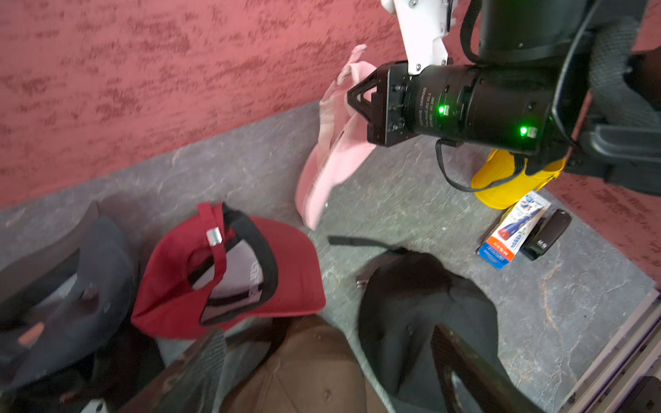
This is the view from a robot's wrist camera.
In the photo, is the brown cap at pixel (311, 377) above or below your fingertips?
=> below
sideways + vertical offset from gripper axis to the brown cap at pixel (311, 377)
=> left 0.017 metres, then down 0.163 metres
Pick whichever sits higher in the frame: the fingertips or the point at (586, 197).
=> the point at (586, 197)
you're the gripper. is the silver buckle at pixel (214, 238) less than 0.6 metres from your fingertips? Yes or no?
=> yes
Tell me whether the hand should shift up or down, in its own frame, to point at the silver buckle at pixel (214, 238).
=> down
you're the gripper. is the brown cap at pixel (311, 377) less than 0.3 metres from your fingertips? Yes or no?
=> yes
